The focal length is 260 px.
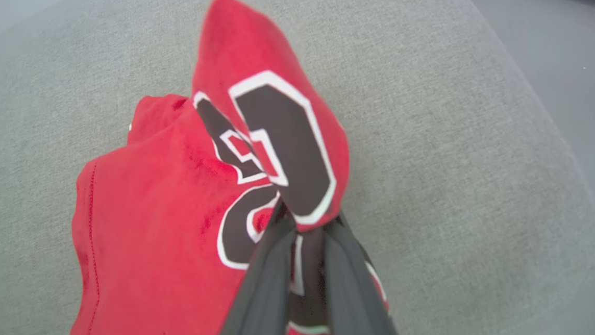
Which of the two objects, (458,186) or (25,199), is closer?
(458,186)

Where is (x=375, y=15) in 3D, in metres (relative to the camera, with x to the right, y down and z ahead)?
(0.068, -0.132, 0.221)

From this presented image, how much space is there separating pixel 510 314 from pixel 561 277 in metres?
0.042

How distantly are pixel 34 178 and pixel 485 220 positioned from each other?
37.2 cm

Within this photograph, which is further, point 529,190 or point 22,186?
point 22,186

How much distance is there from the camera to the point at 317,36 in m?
0.222

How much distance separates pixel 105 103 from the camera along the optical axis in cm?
23.7

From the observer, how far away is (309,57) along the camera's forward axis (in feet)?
0.711

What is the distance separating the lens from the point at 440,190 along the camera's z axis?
17.9cm

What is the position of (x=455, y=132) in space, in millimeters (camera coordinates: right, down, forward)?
(119, -27, 188)

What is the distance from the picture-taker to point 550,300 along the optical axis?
0.495 feet

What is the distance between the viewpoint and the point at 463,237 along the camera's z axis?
0.556 ft

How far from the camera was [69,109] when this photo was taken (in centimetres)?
24.4

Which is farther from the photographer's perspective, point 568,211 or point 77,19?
point 77,19

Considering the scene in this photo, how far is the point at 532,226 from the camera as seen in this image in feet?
0.536

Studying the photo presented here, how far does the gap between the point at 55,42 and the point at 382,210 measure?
394 mm

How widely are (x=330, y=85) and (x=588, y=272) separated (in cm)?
22.0

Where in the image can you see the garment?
[191,206]
